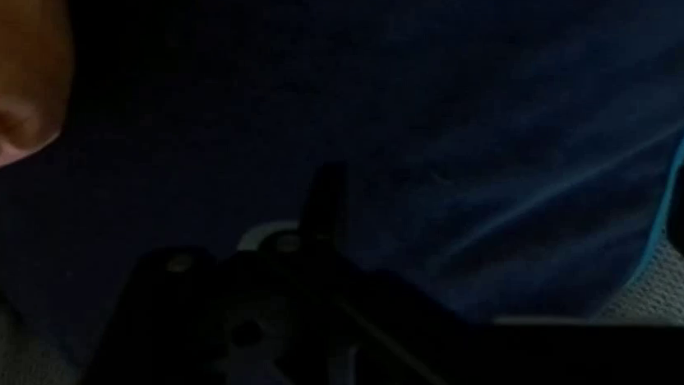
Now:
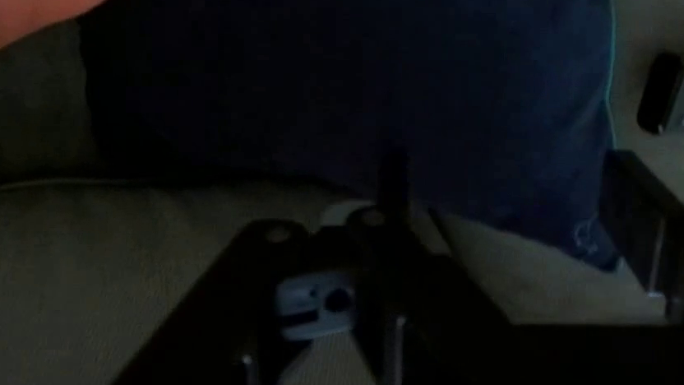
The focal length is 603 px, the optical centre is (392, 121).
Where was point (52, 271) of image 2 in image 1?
out of view
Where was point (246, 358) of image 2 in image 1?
on the gripper
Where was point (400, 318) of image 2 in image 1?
on the gripper
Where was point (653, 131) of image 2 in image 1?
out of view
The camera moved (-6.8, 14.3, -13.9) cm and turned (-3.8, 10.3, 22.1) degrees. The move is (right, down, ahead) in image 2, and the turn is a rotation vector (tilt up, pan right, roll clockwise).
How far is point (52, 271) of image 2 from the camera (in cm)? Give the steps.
In image 1: out of view, so can't triangulate
Depth ≈ 41.2 cm
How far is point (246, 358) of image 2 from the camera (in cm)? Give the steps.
In image 1: it moves with the camera, so can't triangulate
Depth ≈ 9.1 cm
